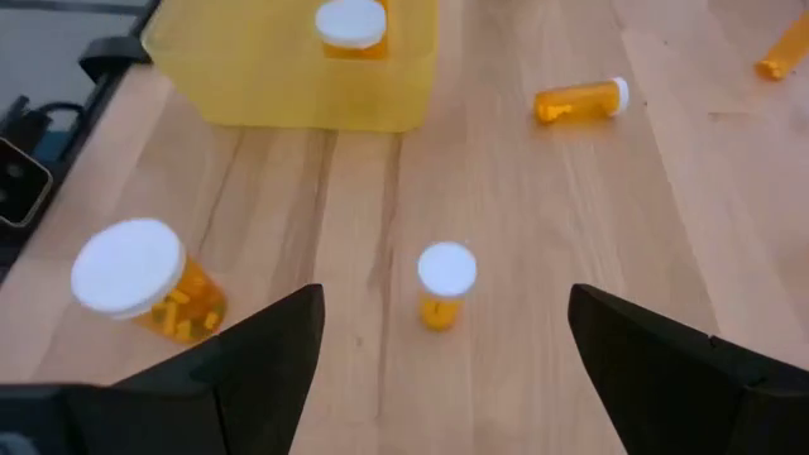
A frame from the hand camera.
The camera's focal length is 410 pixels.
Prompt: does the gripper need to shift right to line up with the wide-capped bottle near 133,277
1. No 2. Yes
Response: 1. No

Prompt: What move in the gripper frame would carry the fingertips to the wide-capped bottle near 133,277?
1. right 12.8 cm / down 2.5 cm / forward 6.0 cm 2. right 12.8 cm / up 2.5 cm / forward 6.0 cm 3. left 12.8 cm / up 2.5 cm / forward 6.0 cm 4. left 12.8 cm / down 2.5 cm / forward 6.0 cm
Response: 4. left 12.8 cm / down 2.5 cm / forward 6.0 cm

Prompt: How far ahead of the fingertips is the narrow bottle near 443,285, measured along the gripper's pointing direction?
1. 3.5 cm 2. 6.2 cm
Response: 2. 6.2 cm

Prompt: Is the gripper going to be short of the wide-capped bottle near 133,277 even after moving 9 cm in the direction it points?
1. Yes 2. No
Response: 2. No

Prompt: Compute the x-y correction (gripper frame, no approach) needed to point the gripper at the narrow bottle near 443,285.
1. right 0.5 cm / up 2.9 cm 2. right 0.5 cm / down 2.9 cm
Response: 2. right 0.5 cm / down 2.9 cm

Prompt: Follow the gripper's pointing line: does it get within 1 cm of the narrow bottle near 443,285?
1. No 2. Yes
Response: 1. No

